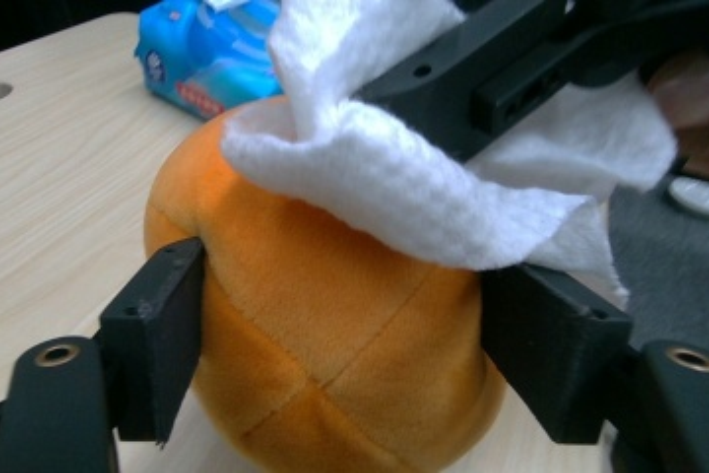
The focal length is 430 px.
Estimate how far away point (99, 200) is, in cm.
28.0
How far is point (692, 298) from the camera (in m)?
1.023
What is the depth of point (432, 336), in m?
0.082
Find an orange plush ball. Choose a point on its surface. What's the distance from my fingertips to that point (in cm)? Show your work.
Where the fingertips would meet: pixel (339, 265), depth: about 11.4 cm
Orange plush ball: pixel (347, 383), depth: about 7.8 cm
Forward = object depth - fingertip depth = 7.8 - 11.4 = -3.6 cm
Right of the fingertips: about -0.1 cm
Down from the fingertips: about 1.9 cm
Total distance = sqrt(forward^2 + right^2 + down^2) = sqrt((-3.6)^2 + (-0.1)^2 + 1.9^2) = 4.1 cm
